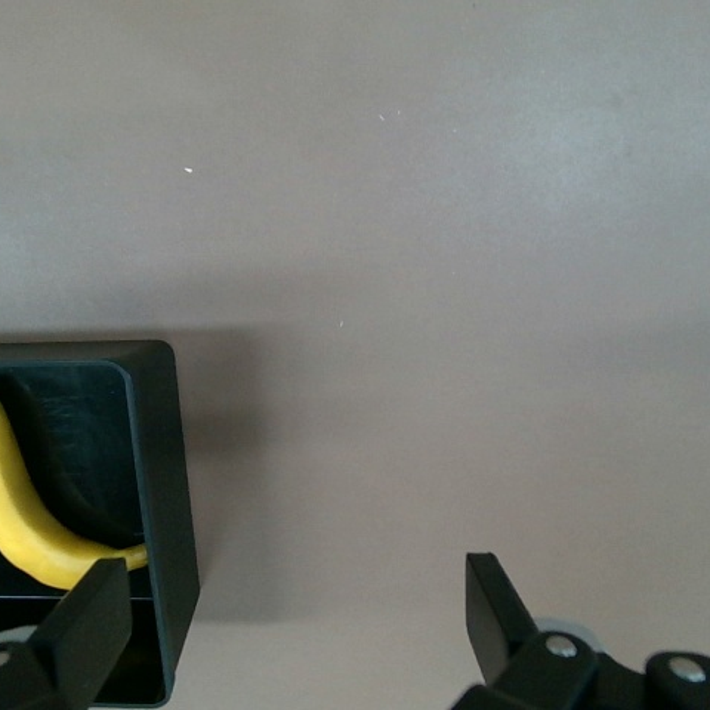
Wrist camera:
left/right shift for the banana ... Left 225 mm
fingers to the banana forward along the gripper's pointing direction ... 254 mm
